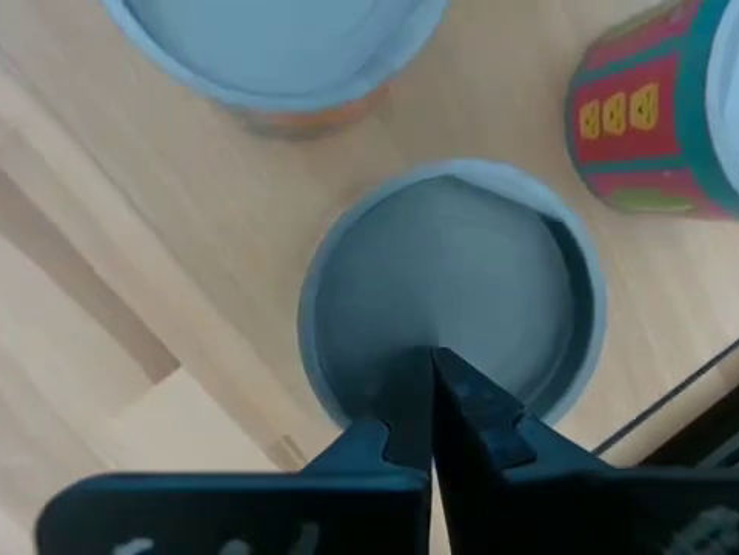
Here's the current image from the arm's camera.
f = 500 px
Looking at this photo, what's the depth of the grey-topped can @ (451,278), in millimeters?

116 mm.

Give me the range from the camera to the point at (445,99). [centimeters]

16 cm.

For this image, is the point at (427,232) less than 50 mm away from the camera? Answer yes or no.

No.

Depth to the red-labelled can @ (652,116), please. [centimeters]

12 cm.

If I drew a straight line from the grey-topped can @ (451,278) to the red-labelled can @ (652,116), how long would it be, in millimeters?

62 mm.

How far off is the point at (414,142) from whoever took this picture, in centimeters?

16 cm.

